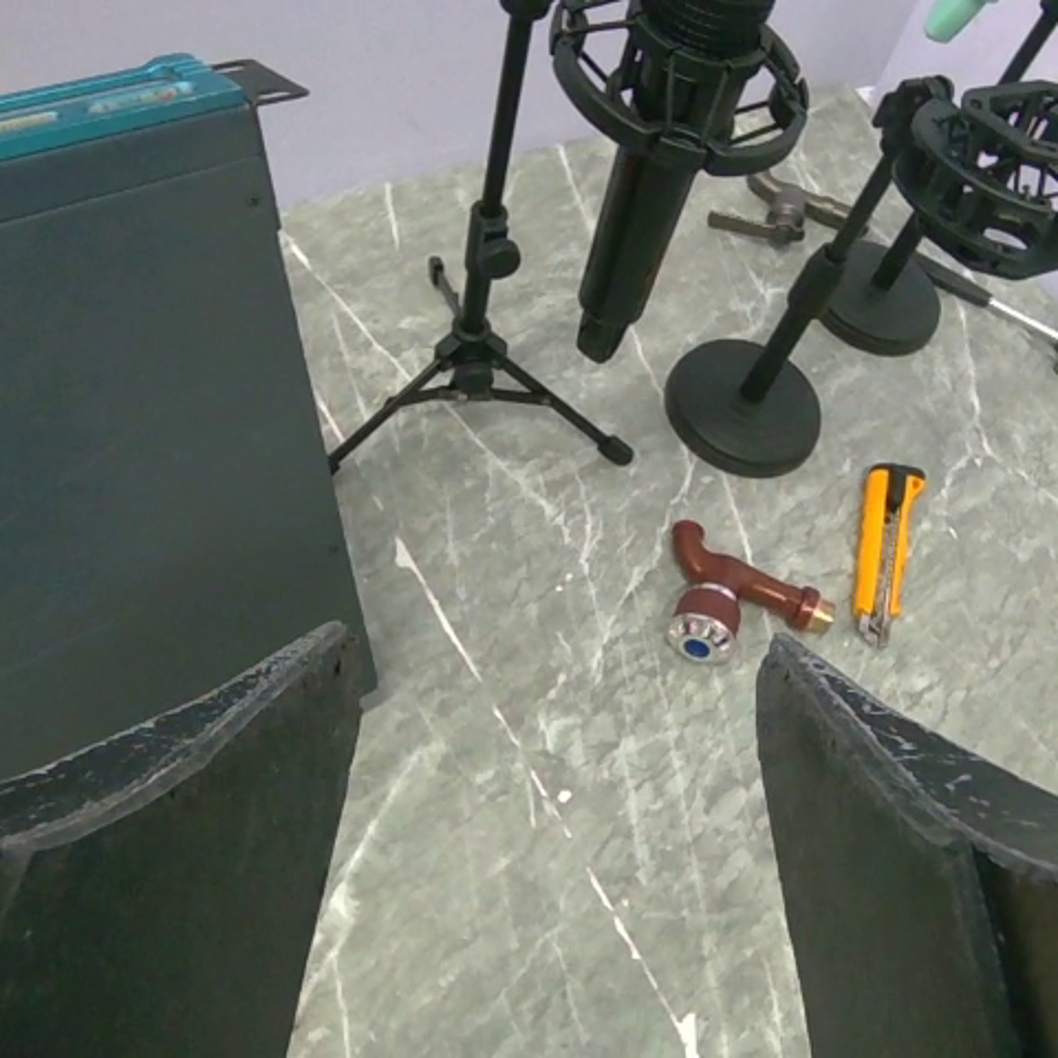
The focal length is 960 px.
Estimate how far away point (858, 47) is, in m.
0.866
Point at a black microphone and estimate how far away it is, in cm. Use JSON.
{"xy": [660, 104], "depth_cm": 33.1}
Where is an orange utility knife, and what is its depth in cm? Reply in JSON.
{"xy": [893, 483], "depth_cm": 63.7}
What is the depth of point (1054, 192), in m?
0.416
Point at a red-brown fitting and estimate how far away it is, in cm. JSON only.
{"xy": [796, 605], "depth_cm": 56.5}
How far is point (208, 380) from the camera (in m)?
0.325
